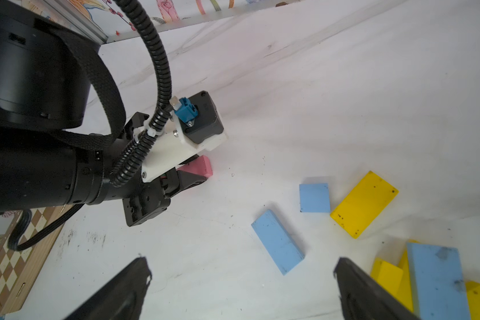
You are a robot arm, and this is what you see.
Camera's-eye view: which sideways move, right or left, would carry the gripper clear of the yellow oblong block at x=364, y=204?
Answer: left
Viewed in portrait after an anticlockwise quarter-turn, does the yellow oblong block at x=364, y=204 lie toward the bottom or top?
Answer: top
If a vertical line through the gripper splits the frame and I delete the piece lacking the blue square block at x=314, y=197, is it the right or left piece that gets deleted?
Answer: left
